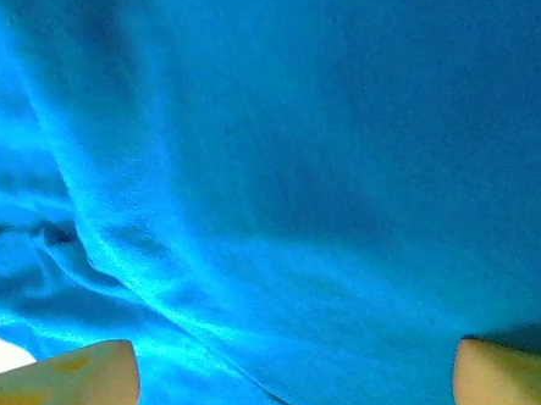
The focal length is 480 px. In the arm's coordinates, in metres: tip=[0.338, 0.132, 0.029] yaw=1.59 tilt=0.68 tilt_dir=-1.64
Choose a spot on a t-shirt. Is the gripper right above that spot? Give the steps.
T-shirt: at (313, 133)
Going straight down, the gripper lands at: (346, 318)
Gap right in the picture: about -0.009 m
Gap up in the picture: about 0.041 m
Picture right, in the arm's axes = (cos(yaw), sin(yaw)) = (cos(1.59), sin(1.59)) = (-0.019, 1.000)
Picture up, in the arm's axes = (-sin(yaw), cos(yaw)) = (-1.000, -0.019)
Move = gap right * picture right + gap up * picture up = -0.009 * (-0.019, 1.000) + 0.041 * (-1.000, -0.019) = (-0.041, -0.010) m
Target = tip + move = (0.338, 0.132) + (-0.041, -0.010) = (0.297, 0.122) m
Length of the move = sqrt((-0.041)^2 + (-0.010)^2) = 0.042 m
Lined up (within 0.02 m)? 0.042 >= 0.02, so no
